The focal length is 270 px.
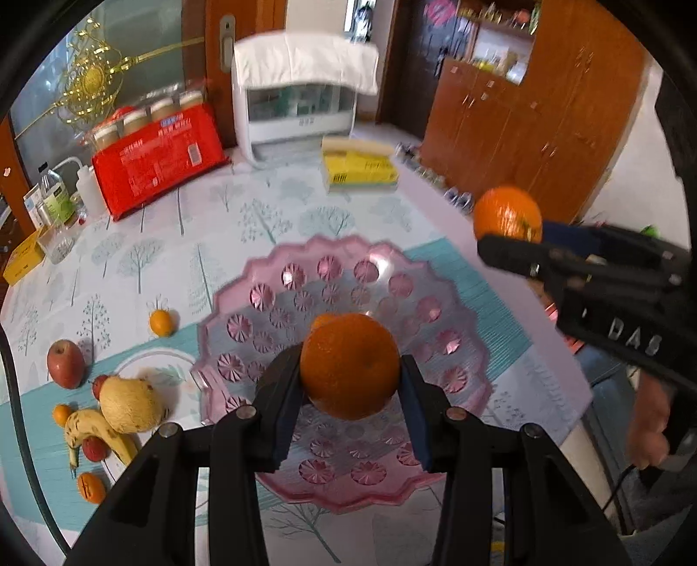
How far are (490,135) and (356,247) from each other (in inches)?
69.94

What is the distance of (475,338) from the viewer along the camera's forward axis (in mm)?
246

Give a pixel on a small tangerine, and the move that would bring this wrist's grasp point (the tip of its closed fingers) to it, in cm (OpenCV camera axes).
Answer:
(161, 322), offset (-21.9, -0.2, 13.2)

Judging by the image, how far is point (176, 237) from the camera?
376 millimetres

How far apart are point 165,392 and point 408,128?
3.28 meters

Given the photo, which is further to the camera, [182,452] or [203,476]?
[203,476]

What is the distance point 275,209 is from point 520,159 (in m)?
1.64

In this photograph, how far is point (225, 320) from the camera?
0.24 metres

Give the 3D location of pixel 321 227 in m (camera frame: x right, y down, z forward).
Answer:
(-0.040, -0.108, 0.414)

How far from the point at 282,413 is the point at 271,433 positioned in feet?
0.03

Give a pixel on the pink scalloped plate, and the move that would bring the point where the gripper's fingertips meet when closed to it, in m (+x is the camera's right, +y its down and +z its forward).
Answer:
[392,288], offset (0.053, -0.043, 0.176)

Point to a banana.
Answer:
(94, 429)

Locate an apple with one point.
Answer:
(65, 364)

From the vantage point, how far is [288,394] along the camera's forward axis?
0.09 m

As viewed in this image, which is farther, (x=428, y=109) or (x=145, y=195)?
(x=428, y=109)

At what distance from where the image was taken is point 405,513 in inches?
7.63

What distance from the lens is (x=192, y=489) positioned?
0.06 m

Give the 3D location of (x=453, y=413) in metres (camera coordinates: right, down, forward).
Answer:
(0.034, 0.038, 0.075)

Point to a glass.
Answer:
(61, 246)

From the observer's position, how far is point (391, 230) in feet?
1.39

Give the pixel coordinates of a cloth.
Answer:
(305, 62)

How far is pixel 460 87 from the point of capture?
136.8 centimetres

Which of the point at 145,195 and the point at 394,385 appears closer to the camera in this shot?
the point at 394,385
